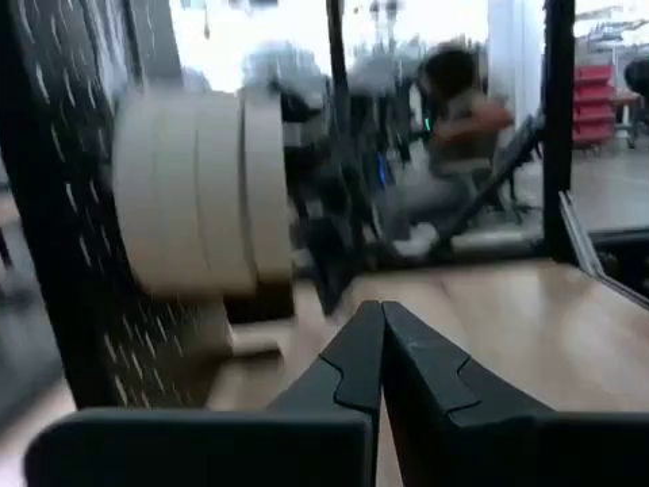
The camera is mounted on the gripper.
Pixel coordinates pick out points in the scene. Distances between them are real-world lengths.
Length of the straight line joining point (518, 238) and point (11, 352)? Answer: approx. 331.6 centimetres
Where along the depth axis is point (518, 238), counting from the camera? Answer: approx. 79.1 centimetres
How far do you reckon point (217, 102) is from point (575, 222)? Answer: approx. 65.2 centimetres
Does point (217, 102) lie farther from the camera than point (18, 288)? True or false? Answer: false
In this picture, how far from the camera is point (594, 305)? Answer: approx. 55.2 centimetres
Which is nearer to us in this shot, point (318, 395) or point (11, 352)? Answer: point (318, 395)
